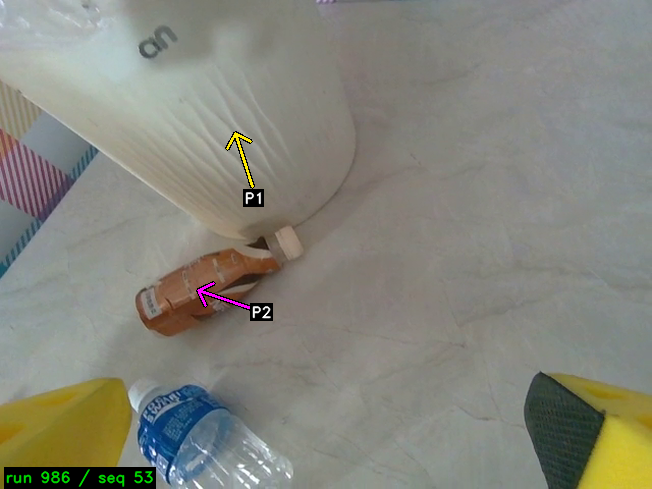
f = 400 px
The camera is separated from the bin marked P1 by 11.6 inches.
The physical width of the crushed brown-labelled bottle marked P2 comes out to 2.1 inches.
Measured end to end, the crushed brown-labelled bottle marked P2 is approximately 6.4 inches.
